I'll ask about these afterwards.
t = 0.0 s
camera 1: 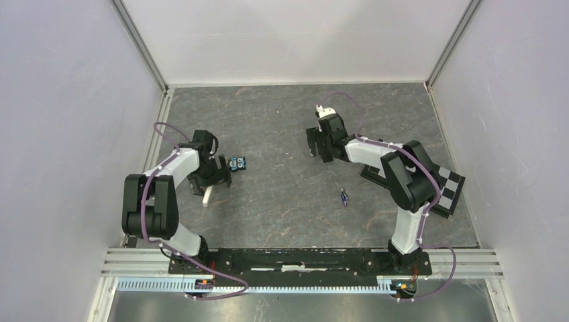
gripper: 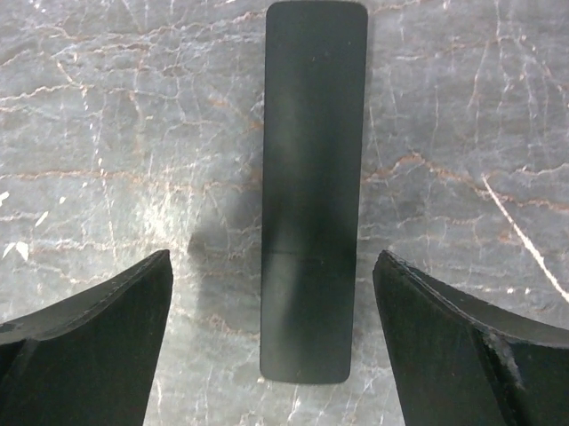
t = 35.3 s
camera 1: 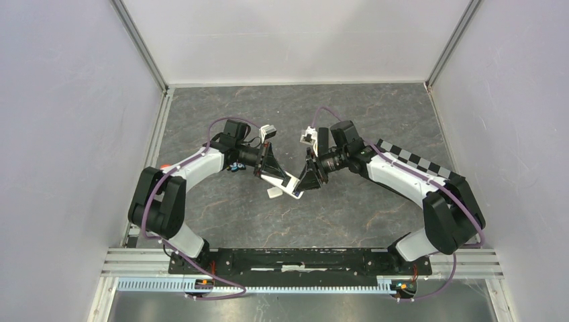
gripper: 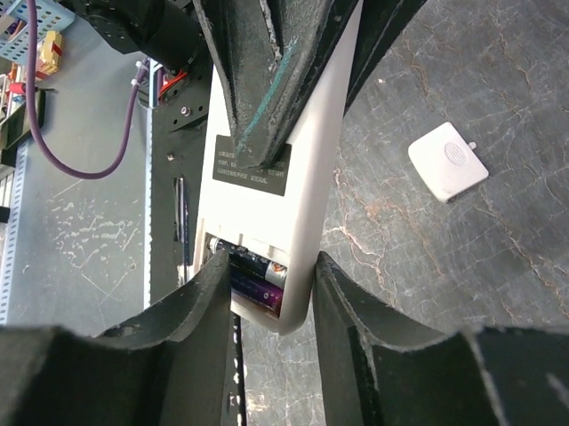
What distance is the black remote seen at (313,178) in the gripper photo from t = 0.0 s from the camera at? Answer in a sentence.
The camera depth at the black remote seen at (313,178) in the gripper photo from t = 0.0 s is 15cm.
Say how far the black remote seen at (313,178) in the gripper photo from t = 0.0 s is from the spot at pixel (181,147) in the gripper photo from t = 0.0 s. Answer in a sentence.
From the black remote seen at (313,178) in the gripper photo from t = 0.0 s to the spot at pixel (181,147) in the gripper photo from t = 0.0 s it is 6cm.
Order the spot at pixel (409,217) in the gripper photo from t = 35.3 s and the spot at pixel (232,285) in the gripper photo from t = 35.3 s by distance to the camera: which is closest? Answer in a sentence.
Of the spot at pixel (409,217) in the gripper photo from t = 35.3 s and the spot at pixel (232,285) in the gripper photo from t = 35.3 s, nearest the camera position is the spot at pixel (232,285) in the gripper photo from t = 35.3 s.
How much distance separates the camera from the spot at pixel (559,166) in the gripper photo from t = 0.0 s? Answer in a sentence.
The camera's distance to the spot at pixel (559,166) in the gripper photo from t = 0.0 s comes out to 16cm.
